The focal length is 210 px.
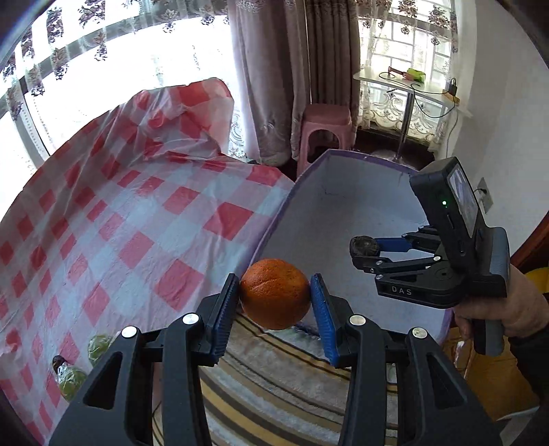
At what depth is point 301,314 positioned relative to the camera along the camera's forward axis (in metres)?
0.110

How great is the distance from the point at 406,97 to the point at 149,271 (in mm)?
1894

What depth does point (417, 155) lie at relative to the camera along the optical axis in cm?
140.8

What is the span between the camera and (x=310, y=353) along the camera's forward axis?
0.597 feet

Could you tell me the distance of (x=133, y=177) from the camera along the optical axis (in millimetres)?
408

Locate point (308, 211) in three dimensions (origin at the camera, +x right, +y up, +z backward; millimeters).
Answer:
(62, 31, -399)

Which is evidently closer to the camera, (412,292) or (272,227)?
(412,292)

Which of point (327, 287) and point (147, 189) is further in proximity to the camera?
point (147, 189)

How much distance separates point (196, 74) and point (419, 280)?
1030 mm

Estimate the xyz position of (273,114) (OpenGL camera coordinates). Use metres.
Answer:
(-0.014, 0.607, -1.022)

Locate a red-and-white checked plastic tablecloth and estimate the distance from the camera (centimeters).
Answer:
[137, 206], 33.9 centimeters

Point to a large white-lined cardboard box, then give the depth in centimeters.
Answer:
(343, 212), 42.5 centimeters

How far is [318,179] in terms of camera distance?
0.391m

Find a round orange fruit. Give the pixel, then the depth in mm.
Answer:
(275, 293), 107 mm

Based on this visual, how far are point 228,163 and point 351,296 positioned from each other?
1.034ft

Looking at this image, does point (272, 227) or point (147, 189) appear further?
point (147, 189)

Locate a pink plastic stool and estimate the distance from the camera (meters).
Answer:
(326, 127), 1.042 meters

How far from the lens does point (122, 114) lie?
37.4 centimetres

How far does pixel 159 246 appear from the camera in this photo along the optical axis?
0.275 meters

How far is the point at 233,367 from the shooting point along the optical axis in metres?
0.170

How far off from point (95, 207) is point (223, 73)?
2.821 ft
